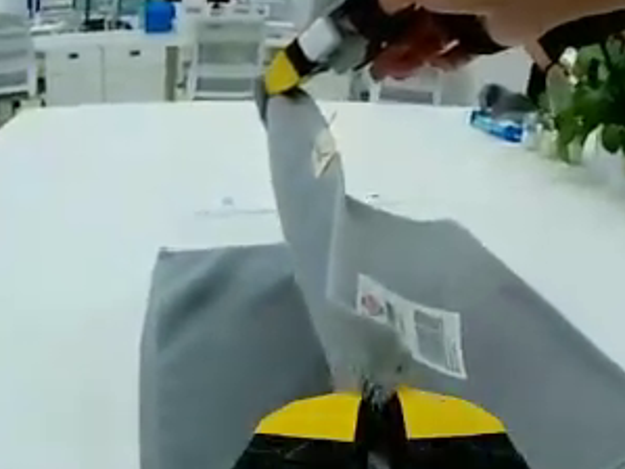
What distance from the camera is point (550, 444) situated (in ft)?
0.824

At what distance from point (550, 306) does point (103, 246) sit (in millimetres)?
471

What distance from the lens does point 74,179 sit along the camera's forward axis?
58.6 centimetres

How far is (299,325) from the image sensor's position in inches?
14.44

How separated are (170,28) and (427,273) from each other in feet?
11.212

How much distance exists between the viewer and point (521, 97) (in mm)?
935

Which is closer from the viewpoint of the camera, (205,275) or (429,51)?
(429,51)

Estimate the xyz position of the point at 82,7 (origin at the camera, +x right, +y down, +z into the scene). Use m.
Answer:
(-3.406, -2.986, 5.038)

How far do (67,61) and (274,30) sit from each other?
5.071ft

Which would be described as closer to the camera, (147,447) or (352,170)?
(147,447)

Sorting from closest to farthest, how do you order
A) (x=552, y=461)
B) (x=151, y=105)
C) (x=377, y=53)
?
(x=552, y=461) → (x=377, y=53) → (x=151, y=105)

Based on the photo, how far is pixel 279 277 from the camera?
1.400 ft

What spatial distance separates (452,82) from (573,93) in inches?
100.07

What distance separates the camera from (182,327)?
35.1 centimetres

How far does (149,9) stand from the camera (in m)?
3.106

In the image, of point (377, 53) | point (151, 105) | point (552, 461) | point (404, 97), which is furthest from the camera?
point (404, 97)

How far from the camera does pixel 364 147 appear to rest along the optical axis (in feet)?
2.675

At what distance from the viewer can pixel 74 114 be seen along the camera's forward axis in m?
0.902

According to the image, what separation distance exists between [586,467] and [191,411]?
0.877ft

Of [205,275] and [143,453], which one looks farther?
[205,275]

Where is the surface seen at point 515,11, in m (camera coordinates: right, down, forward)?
(0.112, -0.127, 0.210)

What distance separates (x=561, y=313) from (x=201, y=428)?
34.6 centimetres

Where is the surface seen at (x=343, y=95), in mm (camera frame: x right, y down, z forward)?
(196, -936, 2895)
